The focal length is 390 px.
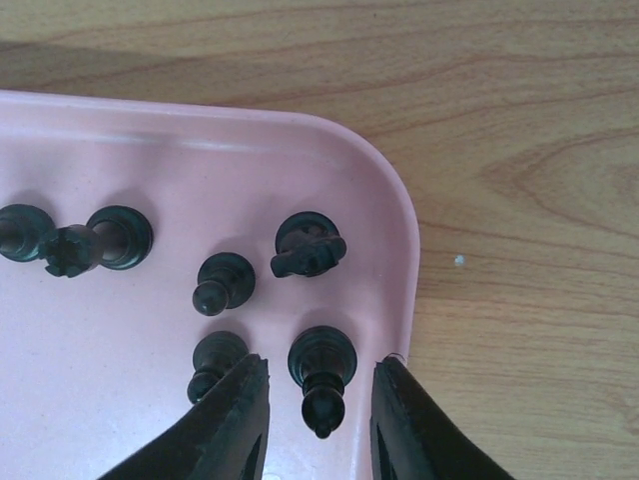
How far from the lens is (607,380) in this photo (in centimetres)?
11.9

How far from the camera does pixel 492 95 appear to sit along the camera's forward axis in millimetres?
107

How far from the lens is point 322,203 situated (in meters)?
0.108

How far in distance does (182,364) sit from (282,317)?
3.3 cm

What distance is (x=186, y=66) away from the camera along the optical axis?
0.345ft

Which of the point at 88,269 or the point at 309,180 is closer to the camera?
the point at 88,269

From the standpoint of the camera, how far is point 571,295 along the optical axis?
0.379 ft

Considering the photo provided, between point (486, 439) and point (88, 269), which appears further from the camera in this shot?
point (486, 439)

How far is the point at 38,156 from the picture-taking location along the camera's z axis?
0.344ft

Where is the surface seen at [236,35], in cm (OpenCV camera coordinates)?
(-2.2, -5.5, 10.4)

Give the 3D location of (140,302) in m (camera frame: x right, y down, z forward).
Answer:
(-0.052, 0.018, 0.112)

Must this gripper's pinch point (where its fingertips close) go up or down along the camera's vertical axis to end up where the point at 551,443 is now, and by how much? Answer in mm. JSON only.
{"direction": "down", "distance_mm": 31}

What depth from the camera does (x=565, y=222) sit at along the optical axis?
0.112 meters

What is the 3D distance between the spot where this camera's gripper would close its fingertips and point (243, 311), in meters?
0.032

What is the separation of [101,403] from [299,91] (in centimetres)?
10.8

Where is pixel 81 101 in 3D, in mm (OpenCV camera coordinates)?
(-57, -33, 93)

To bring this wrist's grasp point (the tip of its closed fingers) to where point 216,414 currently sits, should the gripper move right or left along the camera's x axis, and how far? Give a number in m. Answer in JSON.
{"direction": "left", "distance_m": 0.018}

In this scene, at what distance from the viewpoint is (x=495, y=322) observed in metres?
0.117

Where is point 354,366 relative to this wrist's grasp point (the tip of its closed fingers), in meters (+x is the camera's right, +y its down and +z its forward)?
(0.009, 0.002, 0.016)

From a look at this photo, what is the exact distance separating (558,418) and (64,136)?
0.547 feet

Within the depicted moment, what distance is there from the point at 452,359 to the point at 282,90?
93 mm

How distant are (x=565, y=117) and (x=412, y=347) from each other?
7.8 centimetres

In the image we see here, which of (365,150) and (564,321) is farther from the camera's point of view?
(564,321)

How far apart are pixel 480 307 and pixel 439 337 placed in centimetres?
1.5

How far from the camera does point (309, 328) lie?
11.3 centimetres
